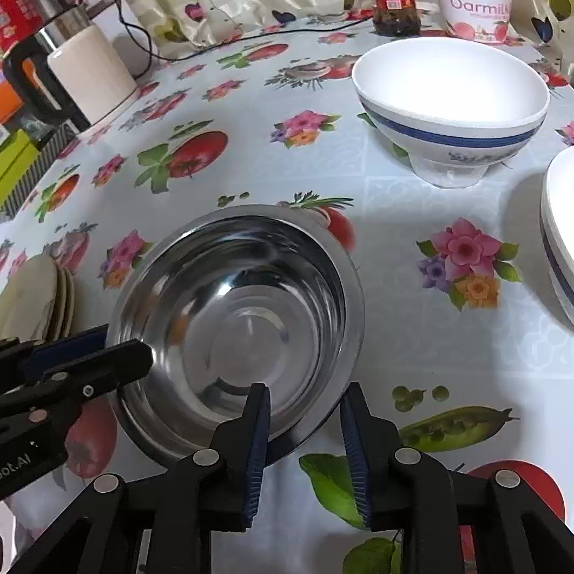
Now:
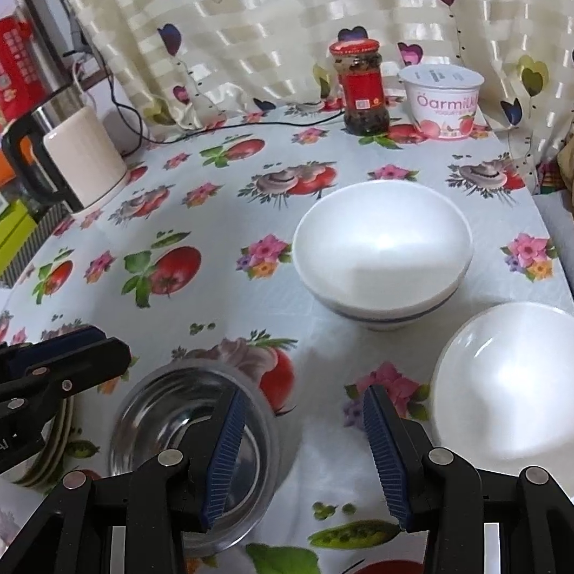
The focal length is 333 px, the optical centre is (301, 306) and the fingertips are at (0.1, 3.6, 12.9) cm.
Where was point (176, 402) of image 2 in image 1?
[207, 267]
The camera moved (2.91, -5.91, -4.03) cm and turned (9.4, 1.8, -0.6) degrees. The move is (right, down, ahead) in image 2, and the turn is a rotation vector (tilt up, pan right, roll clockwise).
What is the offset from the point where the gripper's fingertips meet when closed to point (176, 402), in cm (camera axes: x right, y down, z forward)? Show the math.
Same point in image 1: (207, 267)
Lens distortion: too large to triangulate
Estimated depth ≈ 21.5 cm
Right of the camera ≈ -8.8 cm
Down from the camera ≈ 6.7 cm
Offset = (right, down, depth) − fingertips = (-8.8, 6.7, 21.5) − (0.1, 3.6, 12.9) = (-8.9, 3.1, 8.6) cm
Between the fingers? no
